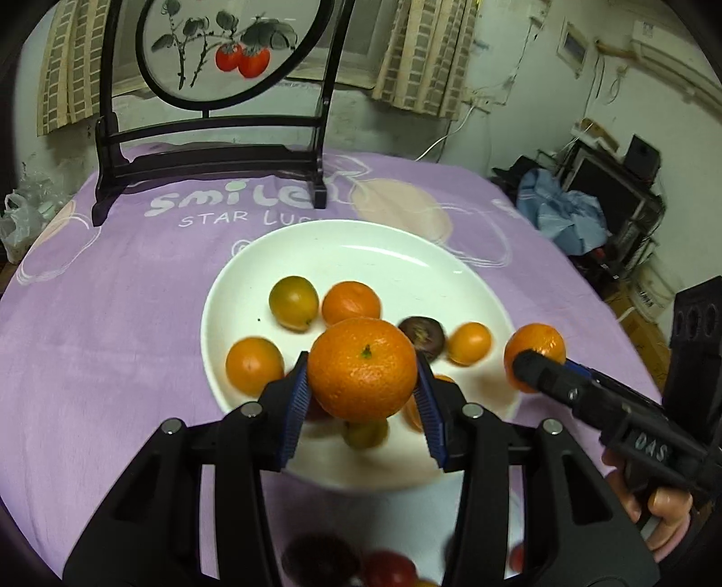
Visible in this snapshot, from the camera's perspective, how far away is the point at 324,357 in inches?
4.09

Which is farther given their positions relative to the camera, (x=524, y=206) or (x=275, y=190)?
(x=524, y=206)

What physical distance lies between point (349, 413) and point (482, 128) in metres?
1.319

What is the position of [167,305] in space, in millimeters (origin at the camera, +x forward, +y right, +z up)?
(196, -166, -17)

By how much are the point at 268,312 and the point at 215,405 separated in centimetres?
8.7

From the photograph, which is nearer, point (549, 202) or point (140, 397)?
point (140, 397)

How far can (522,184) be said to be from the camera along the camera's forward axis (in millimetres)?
940

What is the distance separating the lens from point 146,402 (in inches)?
5.35

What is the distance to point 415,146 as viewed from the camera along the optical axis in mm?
1025

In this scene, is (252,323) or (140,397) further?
(252,323)

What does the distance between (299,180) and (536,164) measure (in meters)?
1.067

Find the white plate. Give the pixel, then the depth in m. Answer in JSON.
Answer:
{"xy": [361, 252], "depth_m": 0.285}

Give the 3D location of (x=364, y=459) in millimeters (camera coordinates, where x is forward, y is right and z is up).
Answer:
(145, 2, -105)

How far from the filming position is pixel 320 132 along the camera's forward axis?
1.134 feet

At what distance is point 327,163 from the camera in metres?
0.457

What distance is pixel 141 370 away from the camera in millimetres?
150

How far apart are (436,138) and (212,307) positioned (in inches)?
44.62

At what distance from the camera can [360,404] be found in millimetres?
96
